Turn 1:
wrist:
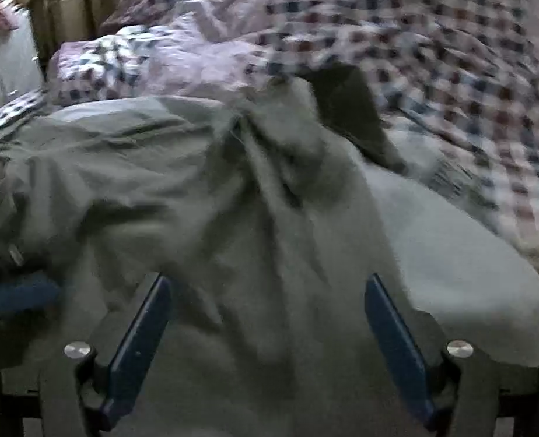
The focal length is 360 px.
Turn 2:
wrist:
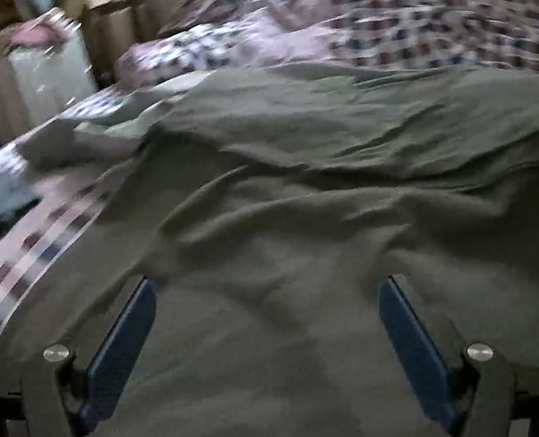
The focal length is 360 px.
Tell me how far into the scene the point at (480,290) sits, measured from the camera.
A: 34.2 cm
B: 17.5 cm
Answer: B
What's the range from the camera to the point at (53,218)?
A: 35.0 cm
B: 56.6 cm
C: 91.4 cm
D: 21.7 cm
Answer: A
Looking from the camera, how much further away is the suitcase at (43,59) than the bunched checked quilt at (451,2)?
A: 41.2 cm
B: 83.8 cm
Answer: A
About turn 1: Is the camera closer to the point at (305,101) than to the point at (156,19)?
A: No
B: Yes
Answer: B
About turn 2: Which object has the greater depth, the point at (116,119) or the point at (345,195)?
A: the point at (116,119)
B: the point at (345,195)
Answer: A
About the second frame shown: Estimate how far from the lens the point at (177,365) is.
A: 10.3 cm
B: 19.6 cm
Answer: B
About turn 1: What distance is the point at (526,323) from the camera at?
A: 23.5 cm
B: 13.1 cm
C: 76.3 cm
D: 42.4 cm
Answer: B
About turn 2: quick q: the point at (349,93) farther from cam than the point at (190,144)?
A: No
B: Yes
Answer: B
